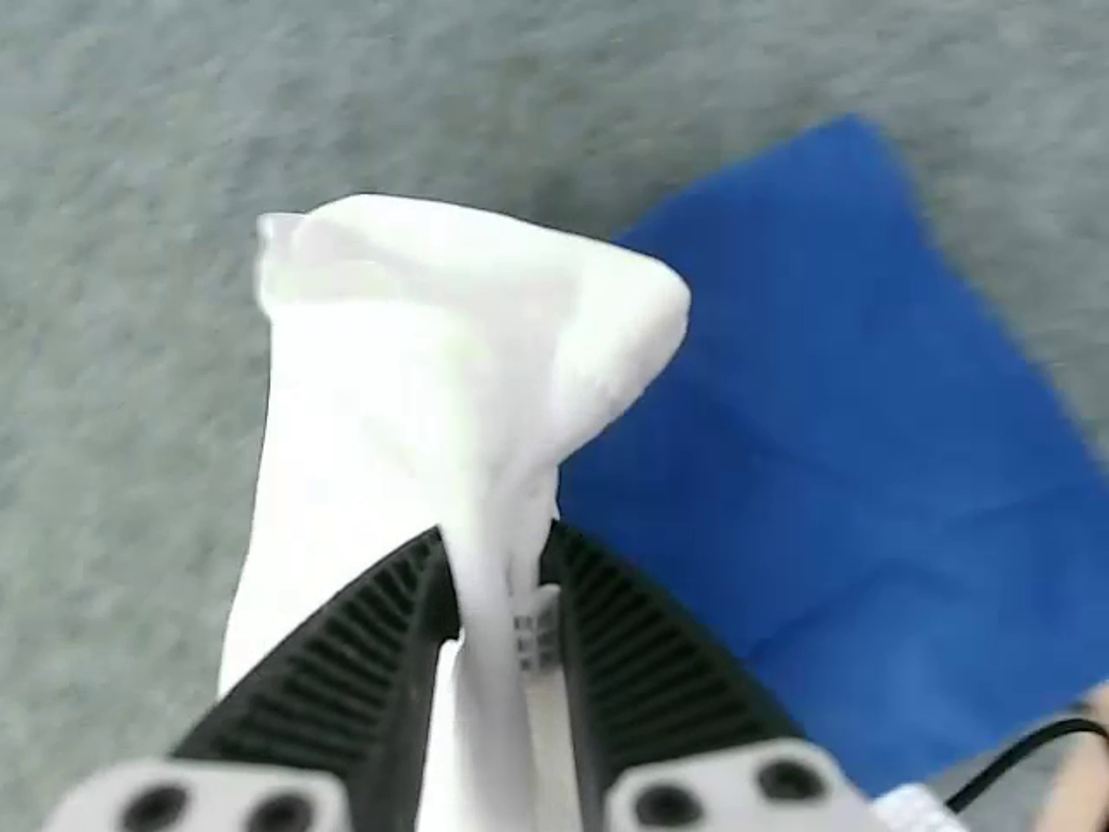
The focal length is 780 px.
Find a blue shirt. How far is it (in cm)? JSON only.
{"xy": [832, 418], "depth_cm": 20.9}
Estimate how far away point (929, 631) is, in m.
0.201
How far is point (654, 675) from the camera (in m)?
0.092
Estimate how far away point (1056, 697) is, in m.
0.193
